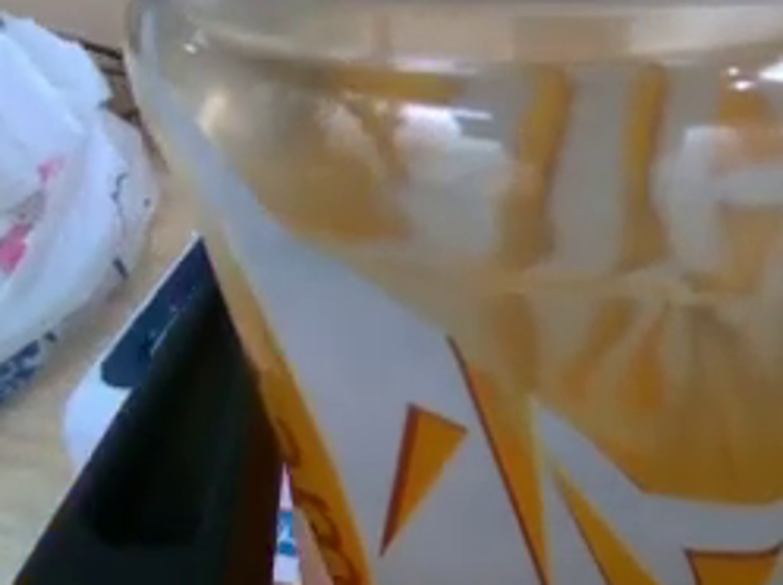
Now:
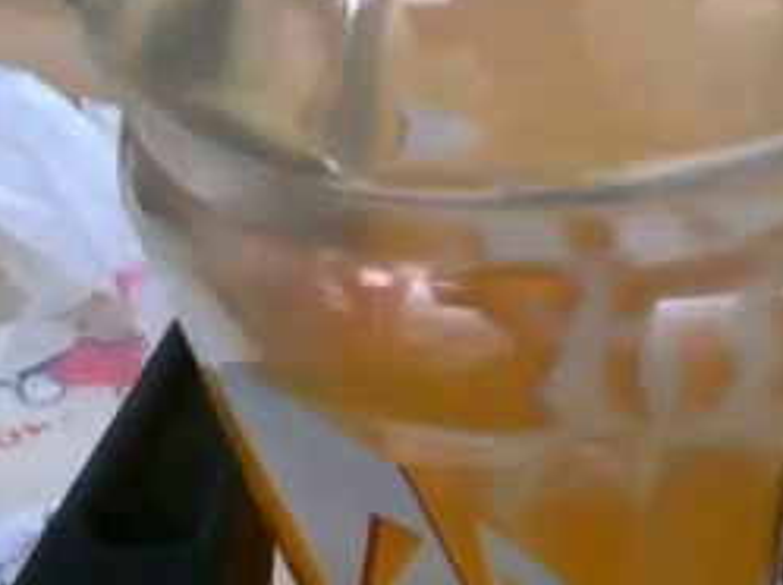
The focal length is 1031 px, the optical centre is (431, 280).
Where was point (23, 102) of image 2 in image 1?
out of view
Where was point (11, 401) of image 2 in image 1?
out of view
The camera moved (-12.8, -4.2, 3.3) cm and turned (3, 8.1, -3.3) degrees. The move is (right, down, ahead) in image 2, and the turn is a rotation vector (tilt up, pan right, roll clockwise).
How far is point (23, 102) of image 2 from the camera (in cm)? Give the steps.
Match in image 1: out of view, so can't triangulate
Depth by eye ≈ 46.5 cm
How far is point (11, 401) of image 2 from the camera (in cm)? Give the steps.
Match in image 1: out of view, so can't triangulate
Depth by eye ≈ 43.5 cm
